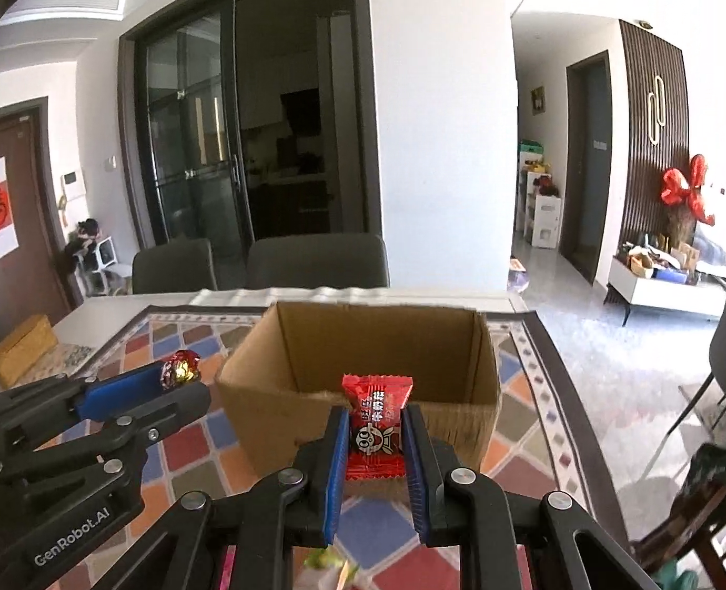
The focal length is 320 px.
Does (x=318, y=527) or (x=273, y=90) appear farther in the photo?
(x=273, y=90)

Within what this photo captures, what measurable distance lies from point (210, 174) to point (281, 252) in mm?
1169

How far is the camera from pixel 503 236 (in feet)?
4.443

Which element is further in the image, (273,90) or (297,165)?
(297,165)

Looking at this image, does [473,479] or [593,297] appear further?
[593,297]

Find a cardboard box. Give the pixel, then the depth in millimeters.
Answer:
[370, 344], 361 millimeters

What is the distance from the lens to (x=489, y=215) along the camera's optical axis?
1327mm

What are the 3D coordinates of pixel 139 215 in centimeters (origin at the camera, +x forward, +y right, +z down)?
(164.3, -139.9, -53.3)

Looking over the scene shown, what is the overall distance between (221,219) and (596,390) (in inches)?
88.11

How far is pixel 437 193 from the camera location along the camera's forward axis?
132.6 centimetres

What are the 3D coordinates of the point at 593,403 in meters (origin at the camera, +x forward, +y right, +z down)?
(1.226, 1.124, 0.504)

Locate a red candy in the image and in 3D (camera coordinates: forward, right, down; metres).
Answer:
(375, 423), at (0.110, 0.004, 0.046)

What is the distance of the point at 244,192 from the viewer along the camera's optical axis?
5.180ft

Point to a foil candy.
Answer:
(181,366)

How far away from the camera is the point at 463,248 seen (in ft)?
4.637

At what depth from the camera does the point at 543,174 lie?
3095 mm

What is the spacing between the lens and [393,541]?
0.237m

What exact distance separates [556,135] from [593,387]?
2.825 metres

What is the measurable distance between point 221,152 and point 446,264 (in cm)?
131.2

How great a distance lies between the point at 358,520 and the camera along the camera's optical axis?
0.262m

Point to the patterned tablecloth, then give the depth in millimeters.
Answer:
[202, 439], 363 millimeters
